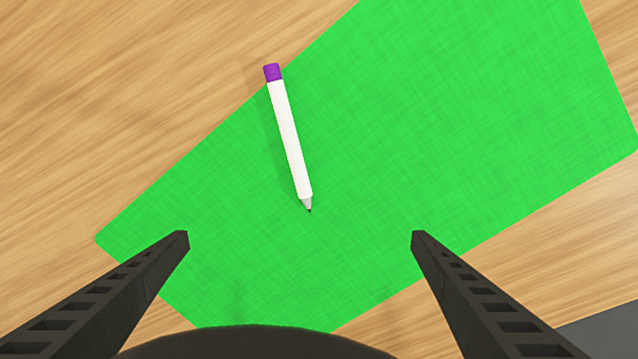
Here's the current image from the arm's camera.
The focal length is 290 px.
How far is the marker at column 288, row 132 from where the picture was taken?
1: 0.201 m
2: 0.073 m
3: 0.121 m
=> 1
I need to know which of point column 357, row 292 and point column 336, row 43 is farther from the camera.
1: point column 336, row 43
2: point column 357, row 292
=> 2
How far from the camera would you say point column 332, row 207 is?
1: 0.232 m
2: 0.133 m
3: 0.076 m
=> 1
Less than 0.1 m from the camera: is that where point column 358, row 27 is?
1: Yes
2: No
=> 2
